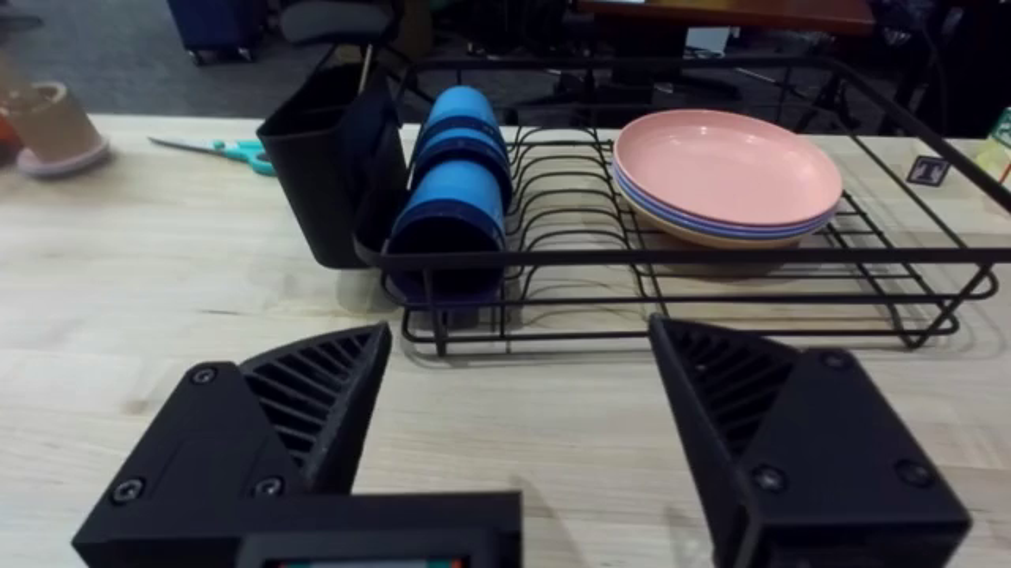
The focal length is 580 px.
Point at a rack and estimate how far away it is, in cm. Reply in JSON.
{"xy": [879, 276], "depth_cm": 42.8}
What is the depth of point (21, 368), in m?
0.38
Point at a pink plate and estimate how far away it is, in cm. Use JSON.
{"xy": [724, 166], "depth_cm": 50.0}
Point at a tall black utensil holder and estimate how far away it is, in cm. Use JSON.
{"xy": [327, 134], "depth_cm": 32.6}
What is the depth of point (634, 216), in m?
0.50
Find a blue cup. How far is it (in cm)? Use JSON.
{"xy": [447, 221], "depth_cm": 36.7}
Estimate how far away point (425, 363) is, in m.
0.38
